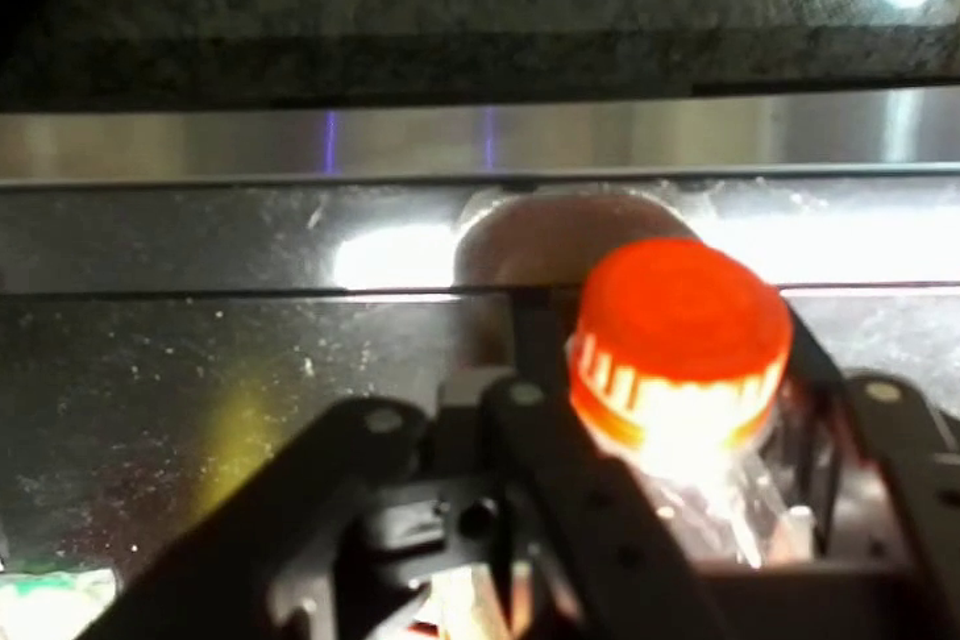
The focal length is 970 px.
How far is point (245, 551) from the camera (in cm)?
9.5
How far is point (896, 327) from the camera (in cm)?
20.3
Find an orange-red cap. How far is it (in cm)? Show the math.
Position in the image: (685, 325)
Opposite edges: (577, 328), (783, 372)
Span in the image = √((783 - 577)² + (372 - 328)²) = 211 px
True span ≈ 3.1 cm
Distance from the camera = focal length · true span / span in the image = 970 · 3.1 / 211 = 14.3 cm
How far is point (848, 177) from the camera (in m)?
0.18
